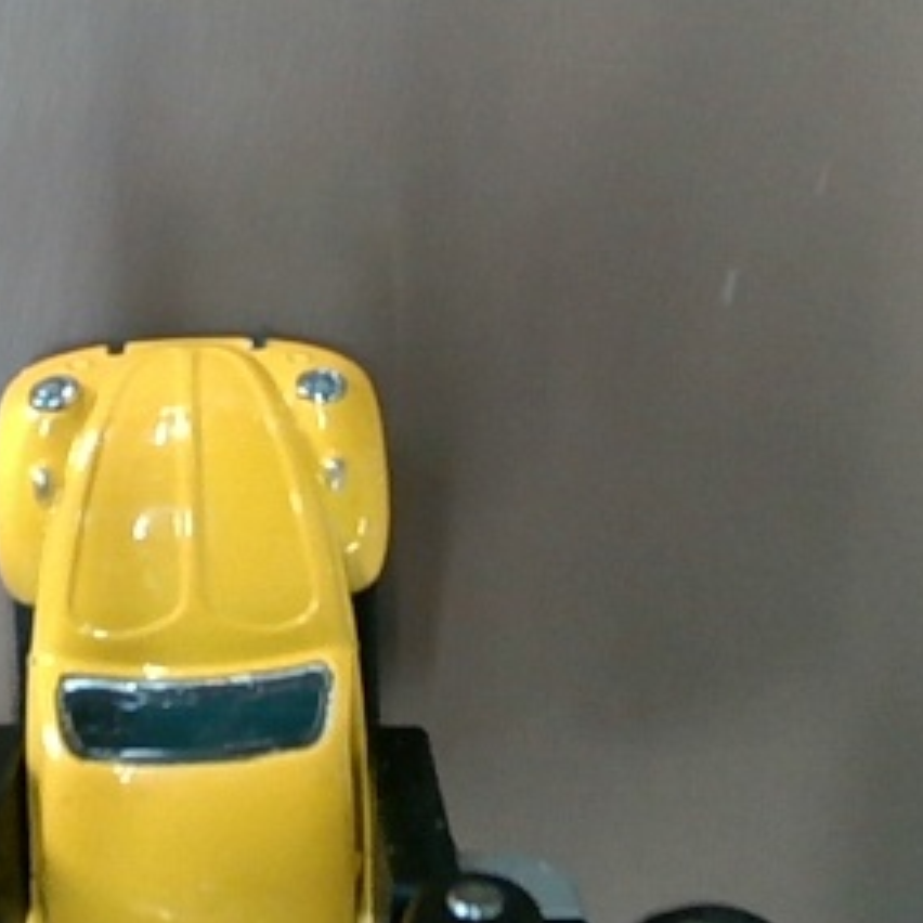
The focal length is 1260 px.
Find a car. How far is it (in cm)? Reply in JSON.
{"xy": [190, 489], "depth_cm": 13.5}
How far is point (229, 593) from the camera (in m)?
0.132
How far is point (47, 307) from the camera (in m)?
0.150
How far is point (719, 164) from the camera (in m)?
0.155
